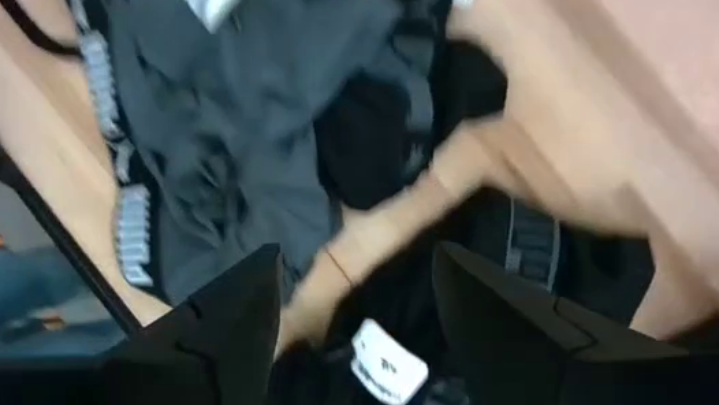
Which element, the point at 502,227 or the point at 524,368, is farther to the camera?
the point at 502,227

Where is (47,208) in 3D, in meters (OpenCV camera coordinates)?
(-0.269, 0.005, 0.361)

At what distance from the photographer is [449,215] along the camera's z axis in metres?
0.287

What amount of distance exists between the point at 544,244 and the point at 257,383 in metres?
0.186

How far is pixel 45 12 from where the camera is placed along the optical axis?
32.1 centimetres

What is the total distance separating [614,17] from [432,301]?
0.187 metres

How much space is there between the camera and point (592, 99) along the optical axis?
0.864ft

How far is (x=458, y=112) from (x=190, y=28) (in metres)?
0.165

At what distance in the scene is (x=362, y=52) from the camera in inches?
8.77

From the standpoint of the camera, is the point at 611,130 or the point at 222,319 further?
the point at 611,130

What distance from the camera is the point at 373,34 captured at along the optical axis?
8.78 inches

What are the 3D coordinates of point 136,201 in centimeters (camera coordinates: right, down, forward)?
(-16.7, -0.1, 32.0)

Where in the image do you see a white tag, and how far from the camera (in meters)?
[386,366], 0.261 meters

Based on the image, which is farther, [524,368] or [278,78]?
[278,78]

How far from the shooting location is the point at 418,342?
10.14 inches

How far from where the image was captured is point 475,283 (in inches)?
3.45

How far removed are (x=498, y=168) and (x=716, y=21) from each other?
131mm

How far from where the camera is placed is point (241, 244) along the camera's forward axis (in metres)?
0.259
